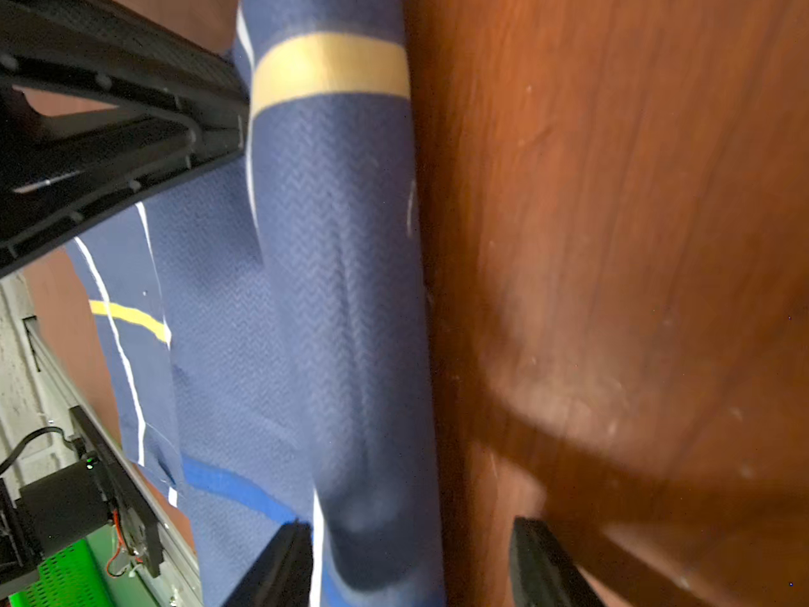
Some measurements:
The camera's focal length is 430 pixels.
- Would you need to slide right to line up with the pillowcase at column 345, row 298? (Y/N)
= N
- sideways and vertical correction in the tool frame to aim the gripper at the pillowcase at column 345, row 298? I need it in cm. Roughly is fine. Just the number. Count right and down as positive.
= (-1, -5)
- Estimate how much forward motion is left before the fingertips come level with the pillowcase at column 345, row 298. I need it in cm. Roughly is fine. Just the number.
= 1
